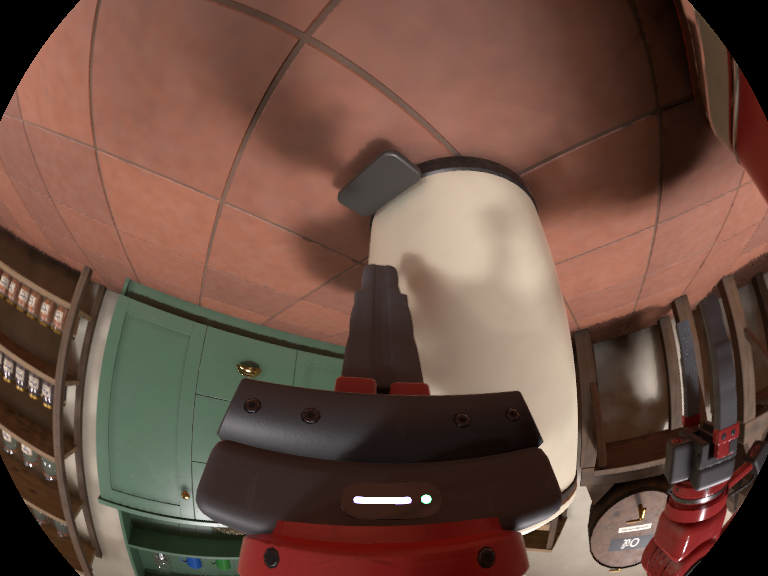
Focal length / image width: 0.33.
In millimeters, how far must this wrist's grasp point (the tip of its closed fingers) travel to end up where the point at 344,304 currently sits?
535

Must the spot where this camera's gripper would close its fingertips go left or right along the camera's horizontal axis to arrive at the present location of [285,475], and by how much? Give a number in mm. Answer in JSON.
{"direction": "left", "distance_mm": 17}

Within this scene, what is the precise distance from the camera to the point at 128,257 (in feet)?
1.537

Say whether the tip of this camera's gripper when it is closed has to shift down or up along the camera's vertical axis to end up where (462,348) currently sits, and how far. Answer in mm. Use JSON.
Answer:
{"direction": "down", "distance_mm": 50}

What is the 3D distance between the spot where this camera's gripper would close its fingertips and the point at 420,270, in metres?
0.055

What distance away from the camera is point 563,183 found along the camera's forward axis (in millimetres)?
258

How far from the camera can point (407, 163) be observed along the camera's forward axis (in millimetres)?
222

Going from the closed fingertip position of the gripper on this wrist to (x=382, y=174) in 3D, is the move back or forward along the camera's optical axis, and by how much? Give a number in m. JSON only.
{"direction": "forward", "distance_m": 0.067}

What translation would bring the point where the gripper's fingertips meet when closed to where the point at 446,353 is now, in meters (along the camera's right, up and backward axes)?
(0.047, -0.054, -0.004)

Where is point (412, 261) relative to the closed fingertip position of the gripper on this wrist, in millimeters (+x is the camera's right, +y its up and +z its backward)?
(28, 15, -52)

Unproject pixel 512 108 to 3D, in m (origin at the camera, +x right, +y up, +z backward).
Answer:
(0.129, 0.180, -0.184)

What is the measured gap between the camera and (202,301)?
0.752 m

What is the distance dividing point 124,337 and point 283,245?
0.775 metres

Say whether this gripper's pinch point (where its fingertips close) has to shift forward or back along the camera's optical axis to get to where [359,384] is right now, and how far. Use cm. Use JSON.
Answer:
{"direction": "back", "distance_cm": 9.6}

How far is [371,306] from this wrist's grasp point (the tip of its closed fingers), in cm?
5.4

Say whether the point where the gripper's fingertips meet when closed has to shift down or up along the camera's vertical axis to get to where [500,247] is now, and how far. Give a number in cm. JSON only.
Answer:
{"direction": "up", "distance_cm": 2.6}

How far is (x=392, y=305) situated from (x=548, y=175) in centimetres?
28.9

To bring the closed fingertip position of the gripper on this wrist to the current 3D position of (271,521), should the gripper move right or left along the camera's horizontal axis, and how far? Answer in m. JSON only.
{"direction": "left", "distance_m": 0.017}

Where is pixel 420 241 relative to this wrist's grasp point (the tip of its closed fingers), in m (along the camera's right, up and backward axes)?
(0.036, 0.034, -0.055)

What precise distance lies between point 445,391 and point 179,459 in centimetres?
99.9
